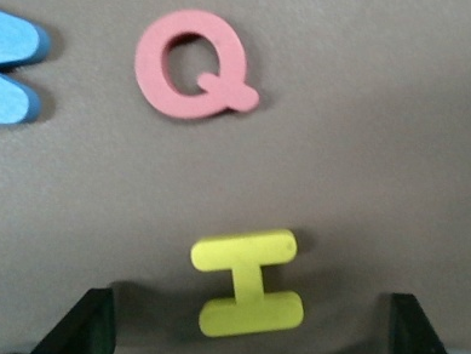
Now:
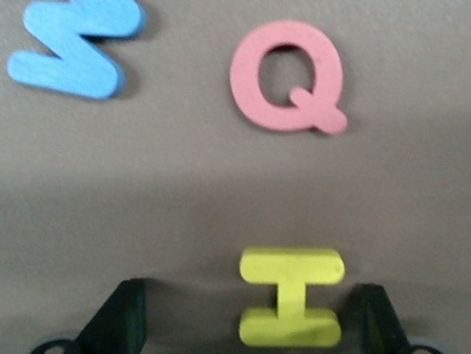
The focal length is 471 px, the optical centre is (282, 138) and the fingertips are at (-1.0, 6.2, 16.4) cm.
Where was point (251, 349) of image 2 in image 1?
[216, 340]
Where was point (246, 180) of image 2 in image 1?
[177, 174]
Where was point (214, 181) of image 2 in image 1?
[146, 181]
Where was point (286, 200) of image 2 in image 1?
[221, 187]
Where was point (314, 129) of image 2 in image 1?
[229, 110]
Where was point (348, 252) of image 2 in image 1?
[298, 229]
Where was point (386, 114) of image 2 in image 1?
[299, 84]
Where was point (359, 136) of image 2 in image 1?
[276, 111]
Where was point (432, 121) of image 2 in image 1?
[346, 83]
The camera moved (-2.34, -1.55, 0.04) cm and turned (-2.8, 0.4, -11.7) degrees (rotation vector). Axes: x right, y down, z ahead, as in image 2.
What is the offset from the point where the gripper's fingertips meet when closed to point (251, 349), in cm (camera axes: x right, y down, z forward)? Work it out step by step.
Same point in image 1: (216, 340)
Lens distortion: small
Without the rotation = (216, 340) rotated by (2.8, -0.4, 11.7) degrees = (177, 296)
Shift in x = 177 - 251 = -74 px
Pixels from centre = 177 - 282 = -105 px
Depth = (focal length × move right - pixels from centre × move ahead) / shift = (471 × (-2.34) - (-105) × 0.04) / (-74) = (-1102.14 - (-4.2)) / (-74) = -1097.94 / (-74) = 14.8 cm
Right of the camera = (x - centre x) × depth / focal length = (251 - 282) × 14.8 / 471 = -1.0 cm
Down from the camera = (y - centre y) × depth / focal length = (349 - 138) × 14.8 / 471 = 6.6 cm
From the fingertips = (right, down, depth) - fingertips = (-1.0, 6.6, 14.8) - (-1.0, 6.2, 16.4) = (0.0, 0.4, -1.6) cm
Is that point where the fingertips would close? yes
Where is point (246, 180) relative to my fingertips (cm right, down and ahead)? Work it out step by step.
Same point in image 1: (177, 174)
Lens distortion: small
Without the rotation = (177, 174) rotated by (2.8, -0.4, 11.7) degrees = (171, 129)
Shift in x = 171 - 246 = -75 px
Pixels from centre = 171 - 282 = -111 px
Depth = (focal length × move right - pixels from centre × move ahead) / shift = (471 × (-2.34) - (-111) × 0.04) / (-75) = (-1102.14 - (-4.44)) / (-75) = -1097.7 / (-75) = 14.6 cm
Right of the camera = (x - centre x) × depth / focal length = (246 - 282) × 14.6 / 471 = -1.1 cm
Down from the camera = (y - centre y) × depth / focal length = (180 - 138) × 14.6 / 471 = 1.3 cm
From the fingertips = (right, down, depth) - fingertips = (-1.1, 1.3, 14.6) - (-1.0, 6.2, 16.4) = (-0.1, -4.9, -1.8) cm
Is that point where the fingertips would close? no
